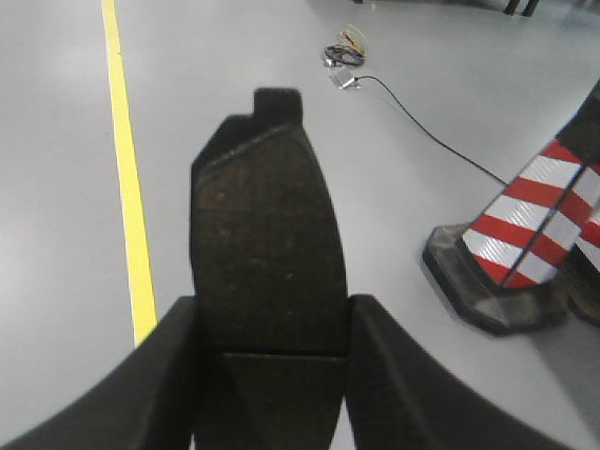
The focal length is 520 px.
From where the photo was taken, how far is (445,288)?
155.4 centimetres

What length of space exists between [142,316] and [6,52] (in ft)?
4.418

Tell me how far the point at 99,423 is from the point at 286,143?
0.063 m

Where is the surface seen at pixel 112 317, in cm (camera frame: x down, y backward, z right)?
(22.6, -125.7, -45.7)

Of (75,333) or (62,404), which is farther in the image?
(75,333)

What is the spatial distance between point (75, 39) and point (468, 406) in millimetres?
2393

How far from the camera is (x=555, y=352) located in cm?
150.8

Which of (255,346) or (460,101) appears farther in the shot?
(460,101)

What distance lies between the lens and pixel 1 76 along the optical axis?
72.08 inches

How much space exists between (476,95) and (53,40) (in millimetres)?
1934

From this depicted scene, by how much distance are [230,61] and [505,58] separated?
1631 mm

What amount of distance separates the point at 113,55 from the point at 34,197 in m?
0.890

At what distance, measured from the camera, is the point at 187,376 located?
10.4 cm

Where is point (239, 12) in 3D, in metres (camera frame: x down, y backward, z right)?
(-1.112, -2.651, -0.313)

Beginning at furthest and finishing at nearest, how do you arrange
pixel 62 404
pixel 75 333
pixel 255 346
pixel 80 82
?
pixel 80 82, pixel 75 333, pixel 62 404, pixel 255 346

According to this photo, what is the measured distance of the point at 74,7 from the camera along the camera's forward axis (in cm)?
230.8

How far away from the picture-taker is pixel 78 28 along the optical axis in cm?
218.4

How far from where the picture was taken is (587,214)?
1.370 meters

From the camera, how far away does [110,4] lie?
2.402 m

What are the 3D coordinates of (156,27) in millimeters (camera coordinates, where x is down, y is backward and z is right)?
(-913, -2340, -663)

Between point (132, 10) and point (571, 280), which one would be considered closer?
point (571, 280)

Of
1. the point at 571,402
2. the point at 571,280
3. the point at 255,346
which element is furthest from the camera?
the point at 571,280

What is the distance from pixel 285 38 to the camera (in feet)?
8.370
